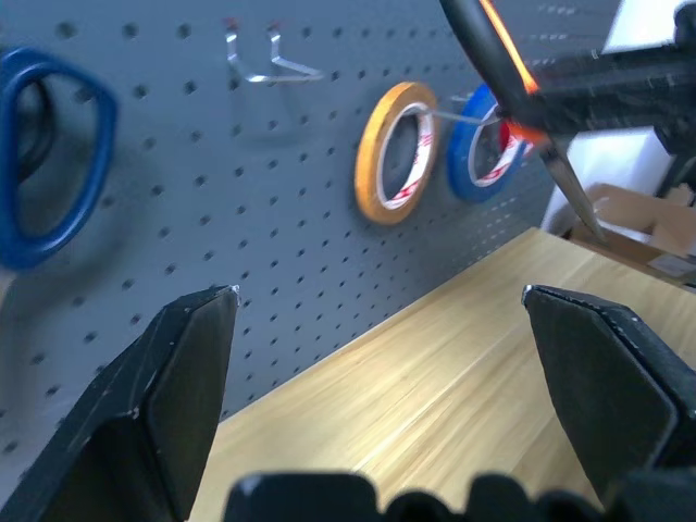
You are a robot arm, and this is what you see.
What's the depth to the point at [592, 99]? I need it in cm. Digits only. 14.9
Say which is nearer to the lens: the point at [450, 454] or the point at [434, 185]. point at [450, 454]
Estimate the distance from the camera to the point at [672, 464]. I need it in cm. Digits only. 6.3
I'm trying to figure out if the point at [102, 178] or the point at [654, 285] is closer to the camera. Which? point at [102, 178]
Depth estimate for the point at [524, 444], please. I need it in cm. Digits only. 34.5
